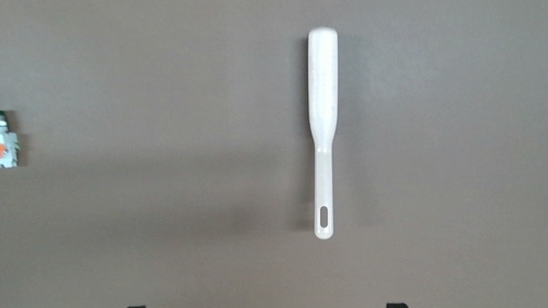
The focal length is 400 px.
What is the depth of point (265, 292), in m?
0.63
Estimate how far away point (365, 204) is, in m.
0.61
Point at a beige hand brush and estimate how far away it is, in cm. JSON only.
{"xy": [321, 122], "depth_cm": 53.7}
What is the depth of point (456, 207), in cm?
60.8
